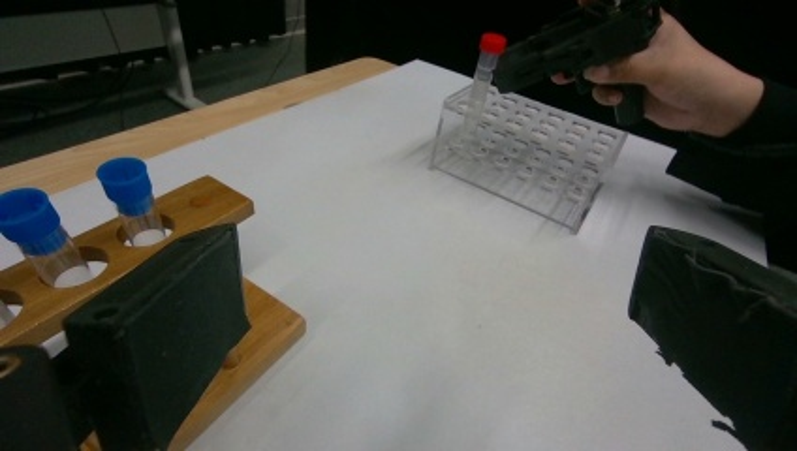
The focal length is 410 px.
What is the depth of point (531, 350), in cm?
25.8
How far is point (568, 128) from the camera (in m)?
0.37
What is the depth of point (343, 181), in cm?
37.6
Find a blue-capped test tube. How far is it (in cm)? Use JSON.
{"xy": [123, 175], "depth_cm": 15.3}
